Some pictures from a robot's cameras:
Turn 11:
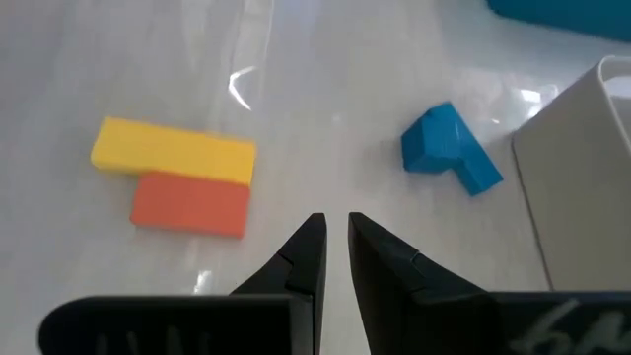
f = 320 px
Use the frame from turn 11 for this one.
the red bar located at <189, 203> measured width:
2.8 centimetres
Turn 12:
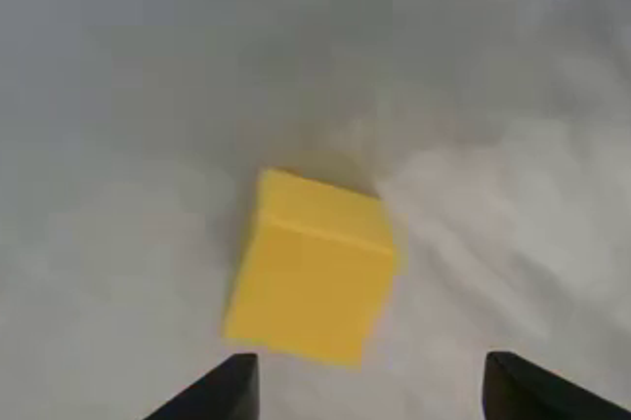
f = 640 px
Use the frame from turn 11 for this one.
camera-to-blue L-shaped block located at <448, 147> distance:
21.8 centimetres
